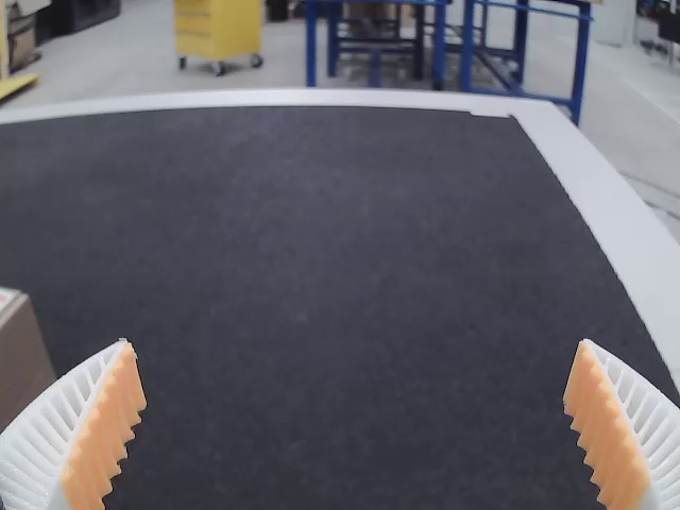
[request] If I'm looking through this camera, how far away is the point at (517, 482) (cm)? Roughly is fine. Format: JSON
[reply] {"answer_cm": 30}
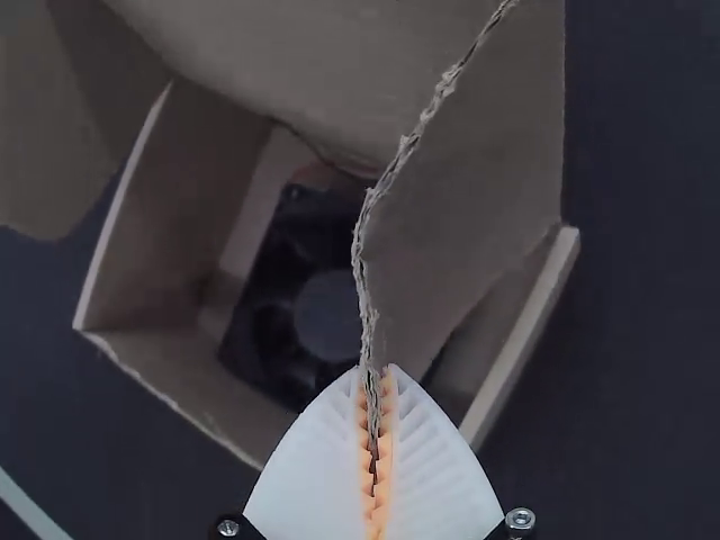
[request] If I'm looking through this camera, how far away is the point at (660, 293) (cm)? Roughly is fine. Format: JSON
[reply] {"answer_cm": 25}
